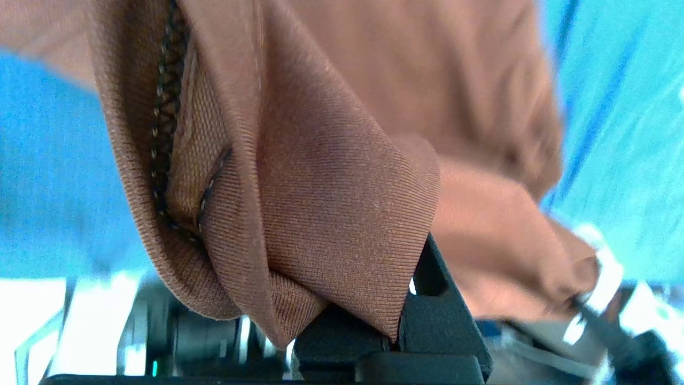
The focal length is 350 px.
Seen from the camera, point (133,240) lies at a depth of 0.240 m.
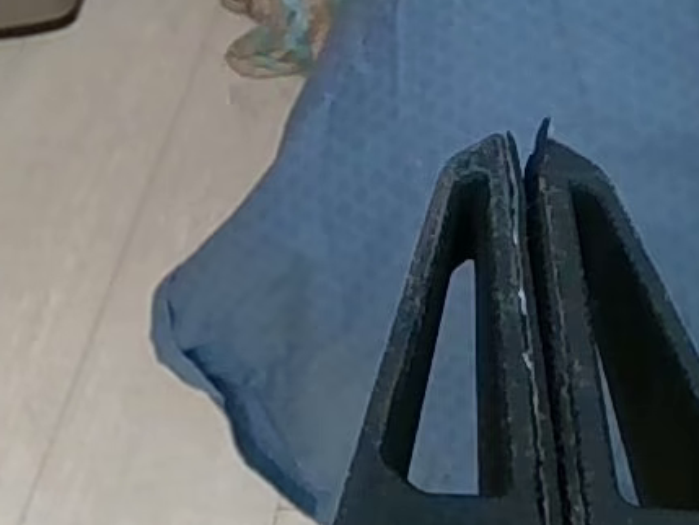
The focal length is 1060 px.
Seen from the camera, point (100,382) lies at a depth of 0.956 m.
